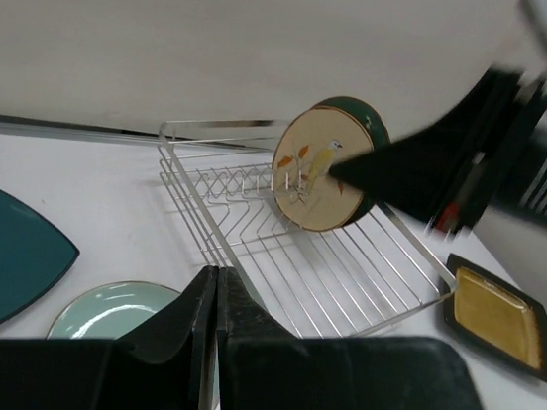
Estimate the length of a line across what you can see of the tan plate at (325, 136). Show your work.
Real size ~ 19.3 cm
Edges: (309, 228), (332, 107)
Apparent size = sqrt((332 - 309)**2 + (228 - 107)**2) = 123 px
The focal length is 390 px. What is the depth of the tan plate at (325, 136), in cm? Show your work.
Depth = focal length * real size / apparent size = 390 * 19.3 / 123 = 61.2 cm
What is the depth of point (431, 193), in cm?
24.7
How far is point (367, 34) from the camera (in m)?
0.714
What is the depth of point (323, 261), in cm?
64.6
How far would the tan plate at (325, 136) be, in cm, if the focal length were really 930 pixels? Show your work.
Depth = focal length * real size / apparent size = 930 * 19.3 / 123 = 145.9 cm
